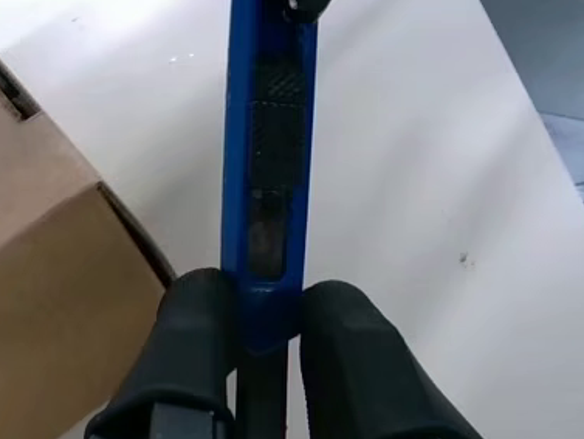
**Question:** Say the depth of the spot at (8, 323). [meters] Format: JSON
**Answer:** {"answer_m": 0.102}

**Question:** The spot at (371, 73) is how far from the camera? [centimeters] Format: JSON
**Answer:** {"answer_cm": 20.9}

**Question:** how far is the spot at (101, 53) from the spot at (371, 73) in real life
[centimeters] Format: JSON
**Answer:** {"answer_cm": 11.4}

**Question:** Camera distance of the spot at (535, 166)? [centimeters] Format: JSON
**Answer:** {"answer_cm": 17.4}

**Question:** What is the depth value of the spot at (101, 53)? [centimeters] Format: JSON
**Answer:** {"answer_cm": 25.0}

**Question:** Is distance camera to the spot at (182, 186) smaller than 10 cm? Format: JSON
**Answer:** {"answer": false}

